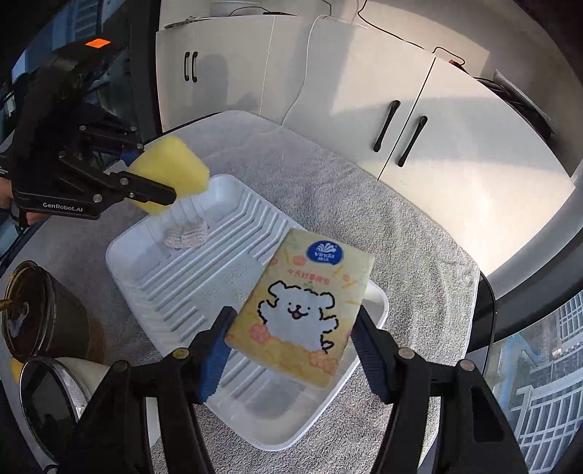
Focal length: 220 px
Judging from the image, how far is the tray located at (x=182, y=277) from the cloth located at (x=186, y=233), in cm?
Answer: 5.5 centimetres or so.
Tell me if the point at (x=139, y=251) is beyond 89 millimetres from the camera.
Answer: Yes.
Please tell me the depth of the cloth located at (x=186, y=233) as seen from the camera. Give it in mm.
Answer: Roughly 237 millimetres from the viewpoint.
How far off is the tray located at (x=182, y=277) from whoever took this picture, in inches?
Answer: That's 8.3 inches.
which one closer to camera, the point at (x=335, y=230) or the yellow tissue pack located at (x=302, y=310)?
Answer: The yellow tissue pack located at (x=302, y=310).
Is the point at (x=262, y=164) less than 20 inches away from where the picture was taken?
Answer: Yes.
